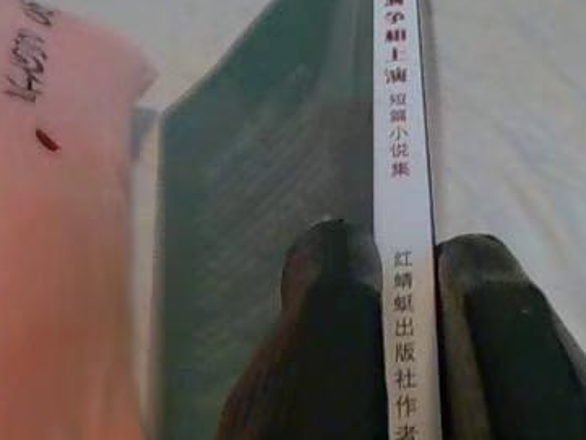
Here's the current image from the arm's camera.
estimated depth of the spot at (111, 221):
12 inches.
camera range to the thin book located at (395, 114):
4 inches.
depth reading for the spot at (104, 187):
12 inches.
